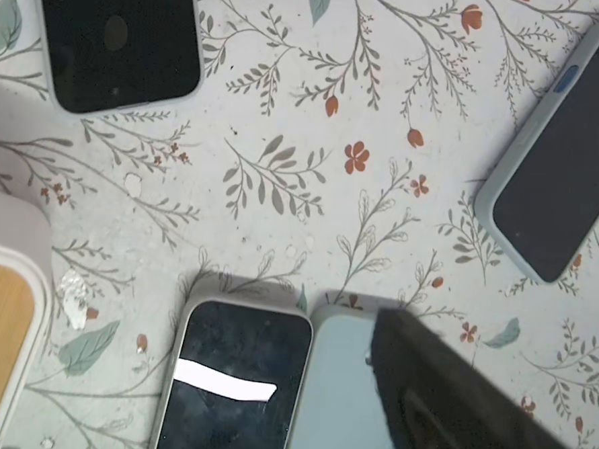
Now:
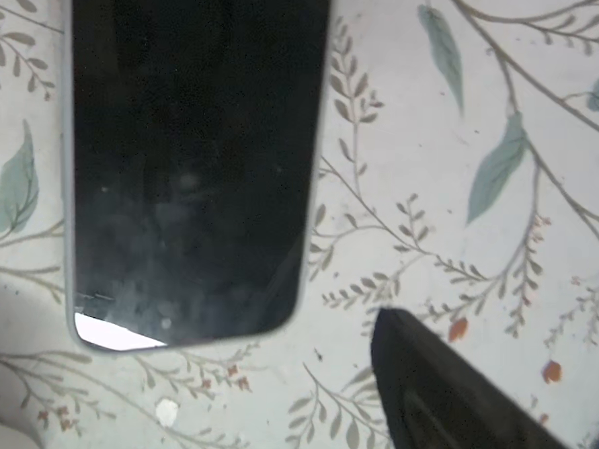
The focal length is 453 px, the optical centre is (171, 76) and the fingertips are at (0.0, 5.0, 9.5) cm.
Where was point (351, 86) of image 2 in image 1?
out of view
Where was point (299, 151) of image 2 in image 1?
out of view
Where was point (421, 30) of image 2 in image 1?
out of view
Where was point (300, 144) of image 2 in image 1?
out of view
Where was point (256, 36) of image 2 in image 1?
out of view
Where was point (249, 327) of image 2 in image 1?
[172, 92]
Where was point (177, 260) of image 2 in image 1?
[116, 49]
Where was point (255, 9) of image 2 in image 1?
out of view
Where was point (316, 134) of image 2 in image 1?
out of view
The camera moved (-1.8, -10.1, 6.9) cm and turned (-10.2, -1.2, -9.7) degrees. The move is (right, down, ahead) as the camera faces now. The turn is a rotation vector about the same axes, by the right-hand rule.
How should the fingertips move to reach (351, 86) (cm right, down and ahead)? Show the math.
Match in image 1: out of view, so can't triangulate
Estimated depth ≈ 13.8 cm
Right of the camera = (x − centre x) × depth ÷ focal length = (351 − 171) × 13.8 ÷ 453 = 5.5 cm
Down from the camera = (y − centre y) × depth ÷ focal length = (86 − 76) × 13.8 ÷ 453 = 0.3 cm
From the fingertips = (right, down, depth) − fingertips = (5.5, 0.3, 13.8) − (0.0, 5.0, 9.5) = (5.5, -4.7, 4.3) cm
Between the fingers? no
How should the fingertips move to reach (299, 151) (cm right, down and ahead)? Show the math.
Match in image 1: out of view, so can't triangulate
Estimated depth ≈ 12.7 cm
Right of the camera = (x − centre x) × depth ÷ focal length = (299 − 171) × 12.7 ÷ 453 = 3.6 cm
Down from the camera = (y − centre y) × depth ÷ focal length = (151 − 76) × 12.7 ÷ 453 = 2.1 cm
From the fingertips = (right, down, depth) − fingertips = (3.6, 2.1, 12.7) − (0.0, 5.0, 9.5) = (3.6, -2.9, 3.2) cm
Between the fingers? no
